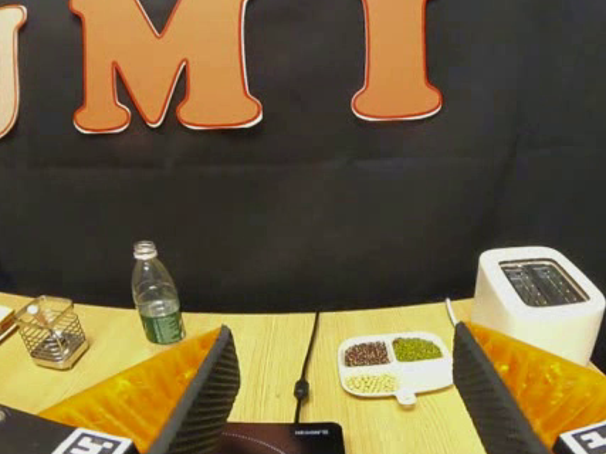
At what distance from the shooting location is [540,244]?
811 millimetres

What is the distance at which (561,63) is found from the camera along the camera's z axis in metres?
0.690

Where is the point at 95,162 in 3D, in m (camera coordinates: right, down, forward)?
(-0.398, -0.122, 0.798)

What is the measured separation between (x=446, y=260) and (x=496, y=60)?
430 mm

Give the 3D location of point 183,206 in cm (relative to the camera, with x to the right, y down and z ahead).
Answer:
(-21.9, -3.7, 81.8)

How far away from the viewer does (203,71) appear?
72.8 centimetres

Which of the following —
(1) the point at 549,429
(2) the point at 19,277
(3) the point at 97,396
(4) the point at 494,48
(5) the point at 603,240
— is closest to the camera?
(1) the point at 549,429

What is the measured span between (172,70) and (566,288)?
714 millimetres

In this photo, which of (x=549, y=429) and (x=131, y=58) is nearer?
(x=549, y=429)

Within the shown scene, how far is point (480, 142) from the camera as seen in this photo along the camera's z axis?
2.468 feet

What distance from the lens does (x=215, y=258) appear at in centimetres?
84.9

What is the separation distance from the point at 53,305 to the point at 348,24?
72.7 centimetres

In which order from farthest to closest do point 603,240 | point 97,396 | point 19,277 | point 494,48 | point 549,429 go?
1. point 19,277
2. point 603,240
3. point 494,48
4. point 97,396
5. point 549,429

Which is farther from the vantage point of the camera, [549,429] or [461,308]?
[461,308]

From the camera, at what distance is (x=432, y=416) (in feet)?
1.638

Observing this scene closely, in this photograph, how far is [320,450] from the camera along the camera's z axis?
421mm

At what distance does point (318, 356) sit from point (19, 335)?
1.790 ft

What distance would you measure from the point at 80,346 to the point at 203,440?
2.244 feet

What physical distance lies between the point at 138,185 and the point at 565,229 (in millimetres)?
831

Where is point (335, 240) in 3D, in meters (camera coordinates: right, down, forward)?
(0.059, 0.029, 0.824)

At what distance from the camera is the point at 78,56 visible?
727mm

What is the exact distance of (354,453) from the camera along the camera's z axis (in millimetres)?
458

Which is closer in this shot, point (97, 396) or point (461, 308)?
point (97, 396)
